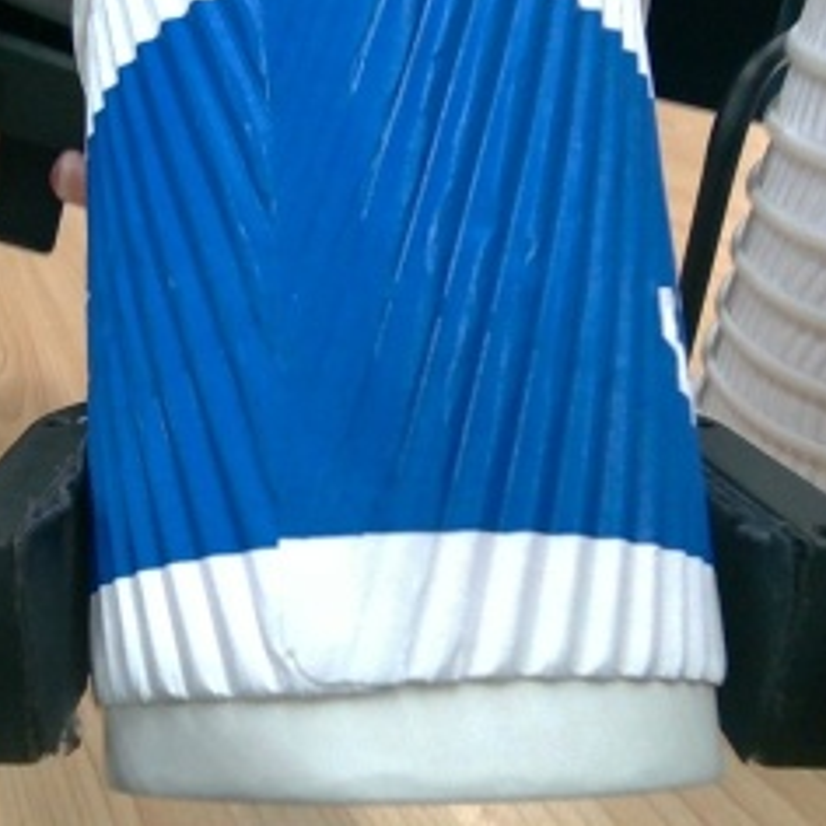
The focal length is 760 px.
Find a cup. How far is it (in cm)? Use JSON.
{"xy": [386, 337], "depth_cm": 6.1}
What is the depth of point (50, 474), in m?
0.076
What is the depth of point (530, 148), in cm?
6.3
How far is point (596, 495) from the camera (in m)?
0.061
